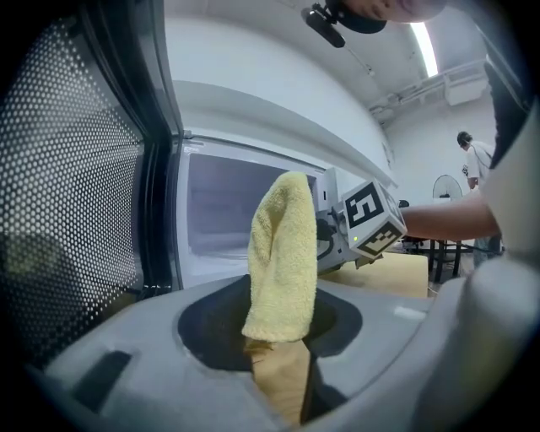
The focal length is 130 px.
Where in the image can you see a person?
[476, 160]

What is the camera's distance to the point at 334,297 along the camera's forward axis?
67 mm

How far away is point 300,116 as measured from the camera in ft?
2.163

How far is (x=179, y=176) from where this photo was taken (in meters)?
0.149

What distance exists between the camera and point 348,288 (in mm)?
69

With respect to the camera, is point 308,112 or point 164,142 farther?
point 308,112

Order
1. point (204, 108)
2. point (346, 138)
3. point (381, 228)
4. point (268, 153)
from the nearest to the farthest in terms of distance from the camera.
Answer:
1. point (381, 228)
2. point (268, 153)
3. point (204, 108)
4. point (346, 138)

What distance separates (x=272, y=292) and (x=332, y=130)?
1124 mm

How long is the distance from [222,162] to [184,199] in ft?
0.273

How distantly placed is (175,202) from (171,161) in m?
0.048

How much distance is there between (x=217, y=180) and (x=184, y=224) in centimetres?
9.4

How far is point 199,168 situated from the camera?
0.178 meters

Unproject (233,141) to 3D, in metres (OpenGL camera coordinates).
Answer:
(-0.061, 0.122, -0.191)

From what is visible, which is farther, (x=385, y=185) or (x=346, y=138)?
(x=385, y=185)

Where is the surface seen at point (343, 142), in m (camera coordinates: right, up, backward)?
(0.618, 0.606, -0.897)

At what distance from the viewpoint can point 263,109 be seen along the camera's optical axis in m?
0.604

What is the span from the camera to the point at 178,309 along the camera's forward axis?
0.052m

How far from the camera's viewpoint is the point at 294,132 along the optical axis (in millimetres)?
813
